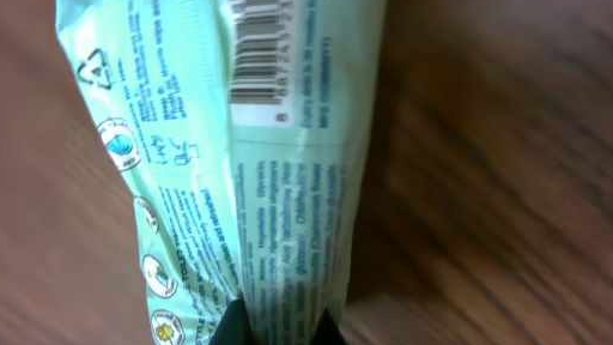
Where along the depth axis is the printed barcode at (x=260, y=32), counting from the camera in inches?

Looks like 2.5 inches.

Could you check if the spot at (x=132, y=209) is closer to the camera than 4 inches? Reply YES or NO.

NO.

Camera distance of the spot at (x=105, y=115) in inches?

3.7 inches, roughly.

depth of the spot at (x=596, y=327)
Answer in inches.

That's 4.1 inches.

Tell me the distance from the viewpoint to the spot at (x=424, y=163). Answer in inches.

Around 4.0 inches.

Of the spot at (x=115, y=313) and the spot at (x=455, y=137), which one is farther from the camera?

It would be the spot at (x=115, y=313).

